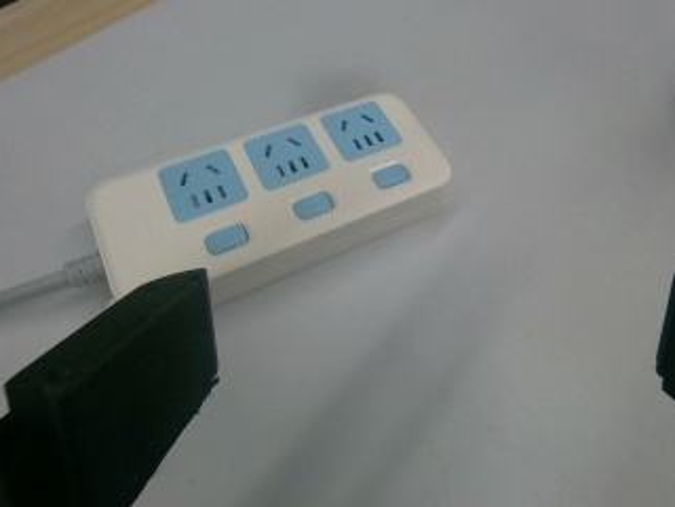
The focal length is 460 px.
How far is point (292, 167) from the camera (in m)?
0.226
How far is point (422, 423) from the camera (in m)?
0.204
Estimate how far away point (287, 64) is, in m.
0.305
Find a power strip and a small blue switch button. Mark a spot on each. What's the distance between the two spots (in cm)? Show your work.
Power strip: pixel (254, 205), depth: about 21.3 cm
Small blue switch button: pixel (315, 205), depth: about 21.6 cm
Offset in the image plane: about 2.8 cm
Depth offset = 21.6 - 21.3 = 0.3 cm
Distance = sqrt(offset in the image plane^2 + depth offset^2) = sqrt(2.8^2 + 0.3^2) = 2.8 cm
